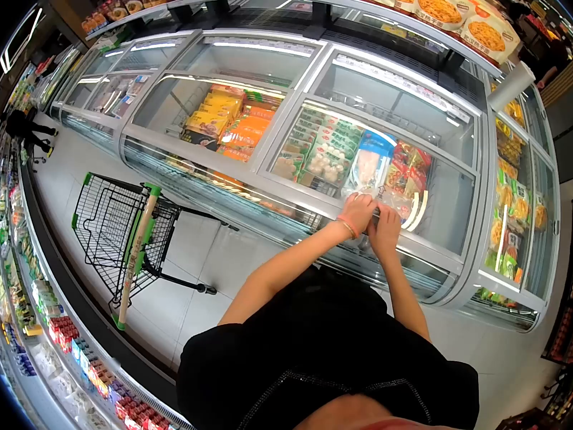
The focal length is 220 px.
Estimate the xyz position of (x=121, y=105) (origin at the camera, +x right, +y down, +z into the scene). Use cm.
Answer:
(-118.4, -76.3, 109.0)

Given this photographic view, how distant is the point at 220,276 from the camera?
147.1 cm

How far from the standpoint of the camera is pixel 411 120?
2.812 ft

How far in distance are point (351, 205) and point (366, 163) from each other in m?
0.493

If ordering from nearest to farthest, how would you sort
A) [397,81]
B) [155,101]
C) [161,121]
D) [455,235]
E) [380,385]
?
[380,385] → [455,235] → [397,81] → [155,101] → [161,121]

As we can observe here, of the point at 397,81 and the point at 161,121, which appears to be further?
the point at 161,121

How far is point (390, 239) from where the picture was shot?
19.17 inches

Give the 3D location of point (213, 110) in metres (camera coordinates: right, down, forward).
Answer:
(-0.414, -0.577, 1.082)

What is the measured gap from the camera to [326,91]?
99.5 centimetres

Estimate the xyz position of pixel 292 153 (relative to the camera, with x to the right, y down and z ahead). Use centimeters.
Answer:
(2.7, -29.1, 102.5)

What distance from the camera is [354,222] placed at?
1.574ft

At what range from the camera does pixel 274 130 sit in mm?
642

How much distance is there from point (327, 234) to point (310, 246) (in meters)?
0.048

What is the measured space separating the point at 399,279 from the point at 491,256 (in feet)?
2.639

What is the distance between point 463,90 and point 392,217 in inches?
29.12

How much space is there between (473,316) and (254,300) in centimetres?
102.5

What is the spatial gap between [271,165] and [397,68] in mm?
658

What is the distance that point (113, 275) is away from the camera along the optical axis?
78.1 centimetres

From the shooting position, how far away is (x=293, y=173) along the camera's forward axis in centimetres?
99.7

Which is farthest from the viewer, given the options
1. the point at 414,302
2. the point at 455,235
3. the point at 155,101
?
the point at 155,101

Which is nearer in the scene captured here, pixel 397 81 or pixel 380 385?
pixel 380 385

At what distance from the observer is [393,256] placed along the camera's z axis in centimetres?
46.5
